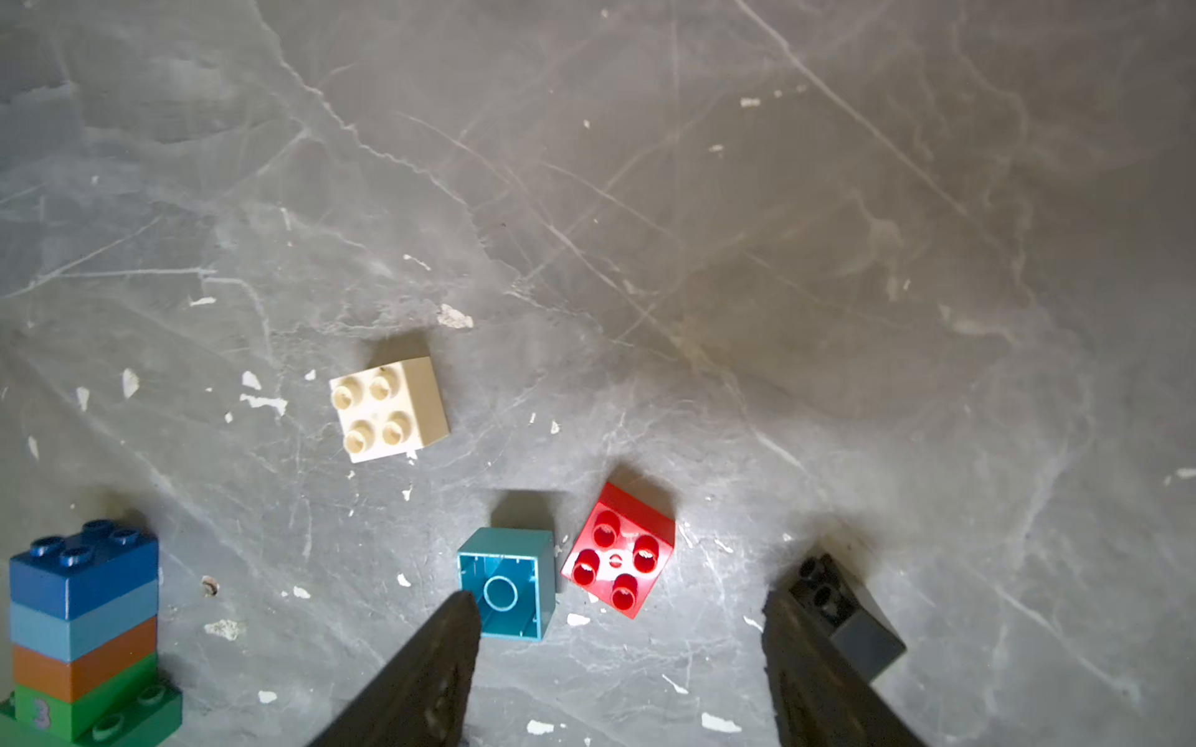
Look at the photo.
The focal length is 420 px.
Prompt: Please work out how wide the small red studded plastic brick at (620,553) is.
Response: Around 1.2 inches.

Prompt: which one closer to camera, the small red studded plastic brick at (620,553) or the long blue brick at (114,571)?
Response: The small red studded plastic brick.

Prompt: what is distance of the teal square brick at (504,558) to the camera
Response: Around 6.7 inches.

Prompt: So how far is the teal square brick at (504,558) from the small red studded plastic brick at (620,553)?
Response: Around 1.9 inches.

